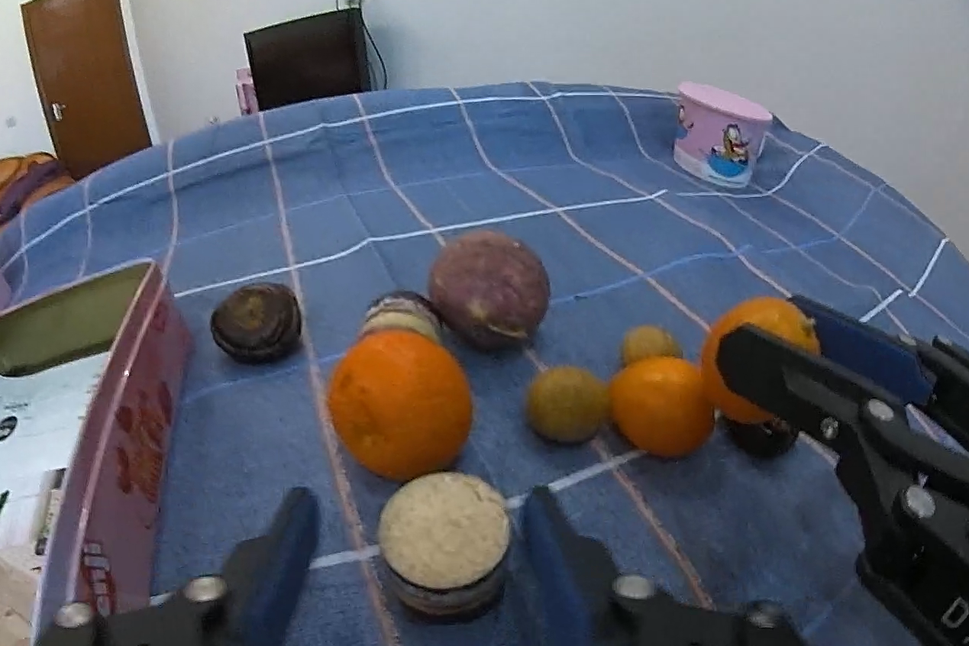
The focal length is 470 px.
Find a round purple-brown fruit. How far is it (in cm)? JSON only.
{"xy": [488, 288], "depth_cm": 17.0}
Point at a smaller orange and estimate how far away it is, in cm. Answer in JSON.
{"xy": [662, 406], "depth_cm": 13.7}
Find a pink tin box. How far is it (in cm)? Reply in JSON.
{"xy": [127, 438], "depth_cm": 13.8}
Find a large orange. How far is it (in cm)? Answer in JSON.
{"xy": [400, 400], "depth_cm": 13.1}
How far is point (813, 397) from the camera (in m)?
0.075
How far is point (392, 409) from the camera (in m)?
0.131
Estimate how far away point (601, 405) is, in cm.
14.9
